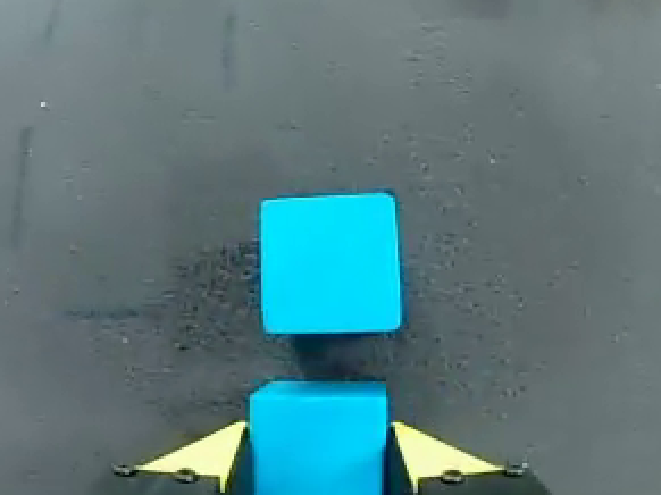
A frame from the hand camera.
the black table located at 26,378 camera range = 138 mm.
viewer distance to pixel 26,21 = 169 mm.
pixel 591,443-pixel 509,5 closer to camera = Pixel 591,443.
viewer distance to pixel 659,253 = 124 mm.
